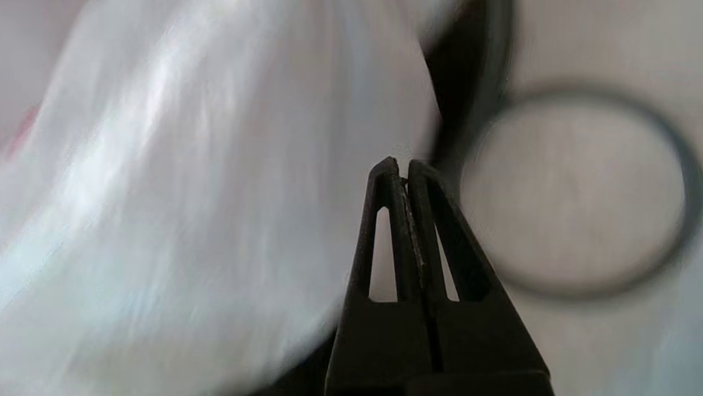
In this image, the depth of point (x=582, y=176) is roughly 41 centimetres.
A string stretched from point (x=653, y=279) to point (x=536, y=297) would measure 13 centimetres.
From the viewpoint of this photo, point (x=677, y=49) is 33 centimetres away.
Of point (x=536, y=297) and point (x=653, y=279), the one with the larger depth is point (x=536, y=297).
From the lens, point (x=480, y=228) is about 48 centimetres away.
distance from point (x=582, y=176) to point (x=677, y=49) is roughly 14 centimetres
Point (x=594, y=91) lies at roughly 37 centimetres from the camera.
